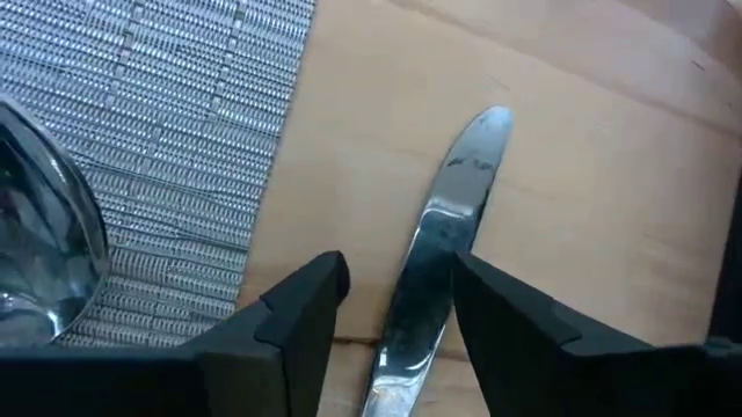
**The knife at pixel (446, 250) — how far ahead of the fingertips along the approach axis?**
about 6 millimeters

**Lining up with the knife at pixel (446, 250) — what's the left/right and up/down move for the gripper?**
right: 13 millimeters, then up: 4 millimeters

